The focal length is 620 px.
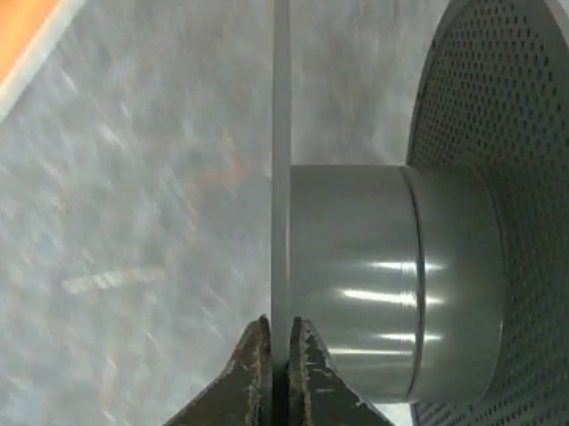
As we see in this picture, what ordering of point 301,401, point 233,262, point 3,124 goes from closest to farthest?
point 301,401 → point 233,262 → point 3,124

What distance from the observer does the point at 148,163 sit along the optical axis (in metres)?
0.375

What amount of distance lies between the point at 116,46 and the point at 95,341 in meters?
0.181

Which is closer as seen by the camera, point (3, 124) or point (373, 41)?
point (373, 41)

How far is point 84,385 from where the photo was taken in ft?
1.293

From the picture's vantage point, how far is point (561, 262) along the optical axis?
14.3cm

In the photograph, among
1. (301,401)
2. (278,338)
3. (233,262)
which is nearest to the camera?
(301,401)

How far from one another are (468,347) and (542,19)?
8.8 cm

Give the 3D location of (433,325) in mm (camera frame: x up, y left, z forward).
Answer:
(-32, -42, 173)

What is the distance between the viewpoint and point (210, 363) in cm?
37.4

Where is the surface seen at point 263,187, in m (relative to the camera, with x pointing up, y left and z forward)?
(0.014, 0.012, 0.360)

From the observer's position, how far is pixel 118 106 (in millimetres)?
377

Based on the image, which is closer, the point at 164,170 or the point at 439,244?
the point at 439,244

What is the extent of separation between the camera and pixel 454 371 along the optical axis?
0.576 feet

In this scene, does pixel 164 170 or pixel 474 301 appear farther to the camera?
pixel 164 170

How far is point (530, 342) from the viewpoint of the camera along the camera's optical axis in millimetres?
155

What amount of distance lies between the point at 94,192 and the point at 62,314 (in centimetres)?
8.2

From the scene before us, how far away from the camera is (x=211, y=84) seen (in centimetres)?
36.3

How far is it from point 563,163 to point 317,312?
0.075m

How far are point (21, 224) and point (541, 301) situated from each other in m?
0.338

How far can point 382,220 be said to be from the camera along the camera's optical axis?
0.596ft

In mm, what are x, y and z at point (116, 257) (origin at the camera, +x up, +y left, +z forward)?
(-28, 104, 383)

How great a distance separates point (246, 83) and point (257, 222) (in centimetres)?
7.9
